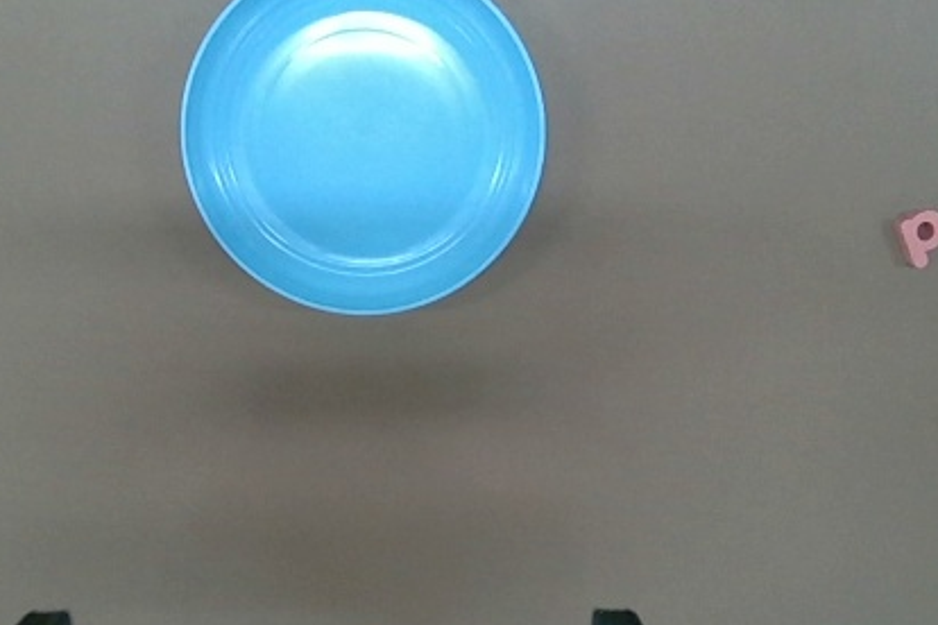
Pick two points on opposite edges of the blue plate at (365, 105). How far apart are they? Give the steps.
Actual size ~ 19.7 cm
Opposite edges: (182, 131), (544, 131)
Apparent size = 544 - 182 = 362 px
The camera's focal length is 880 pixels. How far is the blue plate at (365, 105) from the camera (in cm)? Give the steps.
Depth = focal length * actual size / apparent size = 880 * 19.7 / 362 = 47.9 cm
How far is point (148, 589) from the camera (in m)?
0.577
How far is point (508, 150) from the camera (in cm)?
49.1
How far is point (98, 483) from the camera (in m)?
0.556
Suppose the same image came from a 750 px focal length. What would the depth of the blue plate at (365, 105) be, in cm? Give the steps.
Depth = focal length * actual size / apparent size = 750 * 19.7 / 362 = 40.8 cm
